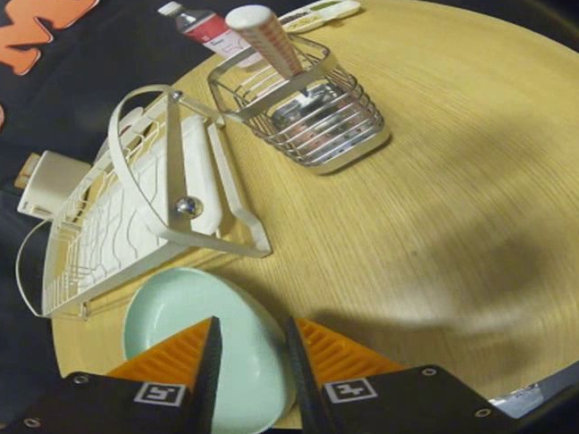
larger camera distance the point at (247, 77) or the point at (109, 354) - The point at (247, 77).
wooden table visible - Yes.
nearer of the point at (345, 102) and the white dish rack located at (106, 220) - The point at (345, 102).
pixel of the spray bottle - Not in the image.
